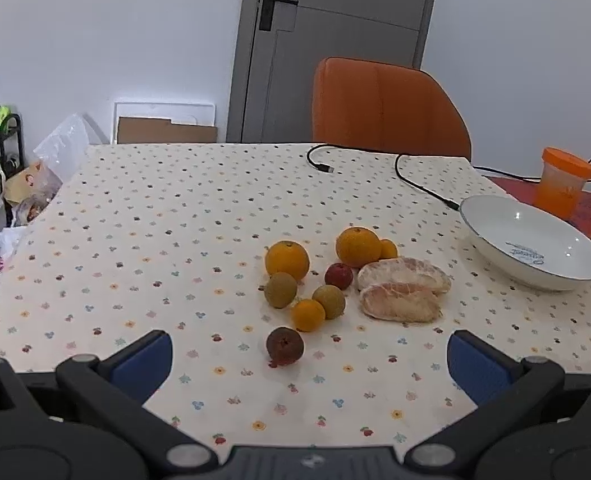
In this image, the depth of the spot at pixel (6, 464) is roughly 5 cm.
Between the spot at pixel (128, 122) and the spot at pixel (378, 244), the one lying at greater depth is the spot at pixel (128, 122).
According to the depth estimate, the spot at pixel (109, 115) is 172 cm from the camera.
